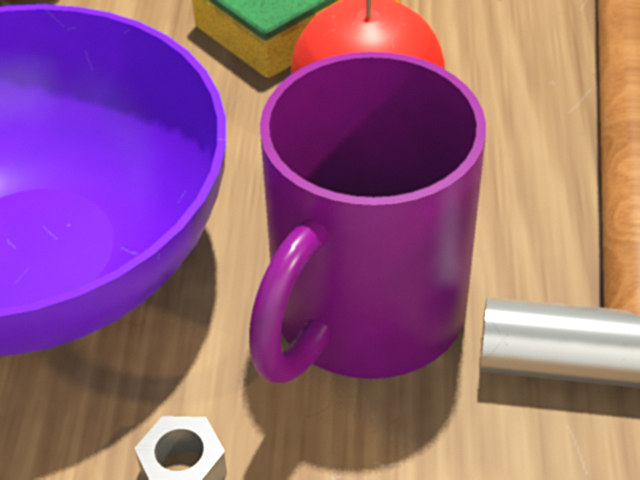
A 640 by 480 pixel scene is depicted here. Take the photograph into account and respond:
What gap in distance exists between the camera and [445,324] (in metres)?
0.424

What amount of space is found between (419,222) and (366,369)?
0.075 m

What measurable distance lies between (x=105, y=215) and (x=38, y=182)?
0.035m

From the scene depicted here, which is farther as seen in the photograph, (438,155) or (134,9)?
(134,9)

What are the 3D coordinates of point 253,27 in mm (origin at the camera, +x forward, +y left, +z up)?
(525, 29, 93)

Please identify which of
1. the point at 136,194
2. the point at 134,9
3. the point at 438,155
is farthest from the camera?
the point at 134,9

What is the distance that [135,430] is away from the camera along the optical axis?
0.418 metres

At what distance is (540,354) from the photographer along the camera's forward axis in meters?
0.411

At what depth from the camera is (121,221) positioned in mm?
478

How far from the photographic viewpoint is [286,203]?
0.382 m

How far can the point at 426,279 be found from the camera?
396 millimetres

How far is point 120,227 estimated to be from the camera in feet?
1.563

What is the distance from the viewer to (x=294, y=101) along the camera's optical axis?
0.409 metres

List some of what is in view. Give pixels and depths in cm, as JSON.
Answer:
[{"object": "mug", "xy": [366, 249], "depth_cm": 37.9}]

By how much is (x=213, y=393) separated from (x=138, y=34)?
14.7 cm

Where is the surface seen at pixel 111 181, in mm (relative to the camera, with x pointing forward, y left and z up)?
(492, 85, 24)

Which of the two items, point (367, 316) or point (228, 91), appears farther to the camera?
point (228, 91)

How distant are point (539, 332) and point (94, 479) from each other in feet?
0.520
